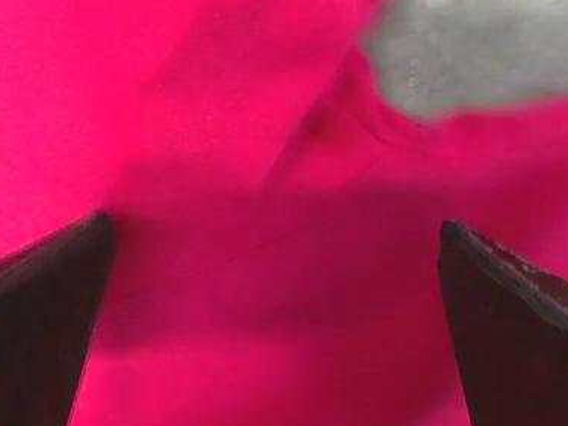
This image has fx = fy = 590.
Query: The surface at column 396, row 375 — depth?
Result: 17 cm.
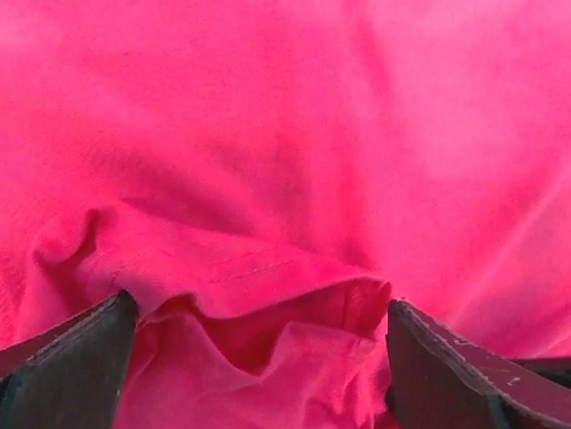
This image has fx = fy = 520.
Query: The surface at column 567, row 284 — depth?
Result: 28 cm.
